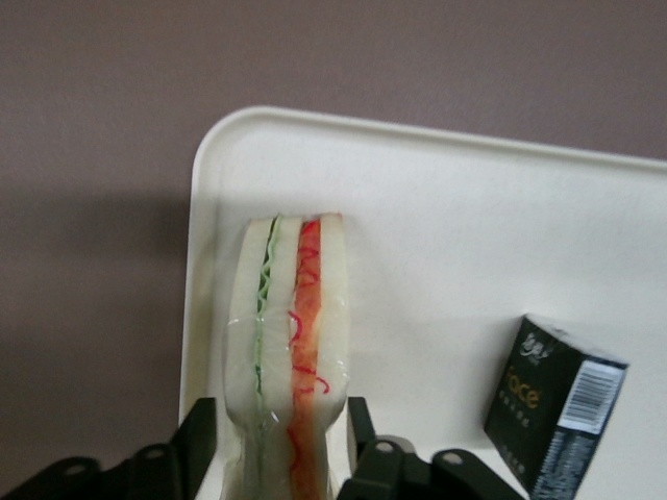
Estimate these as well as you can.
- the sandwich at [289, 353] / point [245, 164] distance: 0.109 meters
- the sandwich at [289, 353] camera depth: 0.136 meters
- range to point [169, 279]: 0.213 meters
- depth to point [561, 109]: 0.209 meters
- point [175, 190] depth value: 0.206 meters
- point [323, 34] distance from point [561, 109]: 0.128 meters
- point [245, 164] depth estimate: 0.204 meters
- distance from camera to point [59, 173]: 0.201 meters
